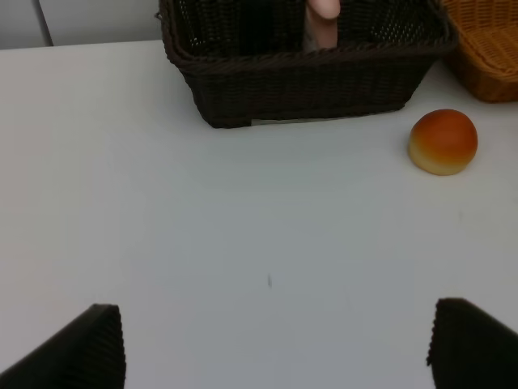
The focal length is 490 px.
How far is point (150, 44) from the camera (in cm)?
64.5
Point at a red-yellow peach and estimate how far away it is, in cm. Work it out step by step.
Position in the image: (442, 143)
Edge pixels: (442, 109), (442, 175)
Apparent size = 175 − 109 = 66 px
Actual size ≈ 6.7 cm
Distance = focal length × actual size / apparent size = 490 × 6.7 / 66 = 49.7 cm
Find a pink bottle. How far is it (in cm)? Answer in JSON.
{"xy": [324, 15], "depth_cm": 52.2}
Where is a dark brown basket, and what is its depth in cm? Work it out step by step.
Position in the image: (307, 80)
Edge pixels: (173, 64), (432, 64)
Apparent size = 432 − 173 = 259 px
Actual size ≈ 26.1 cm
Distance = focal length × actual size / apparent size = 490 × 26.1 / 259 = 49.4 cm
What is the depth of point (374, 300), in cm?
41.8
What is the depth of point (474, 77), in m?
0.571
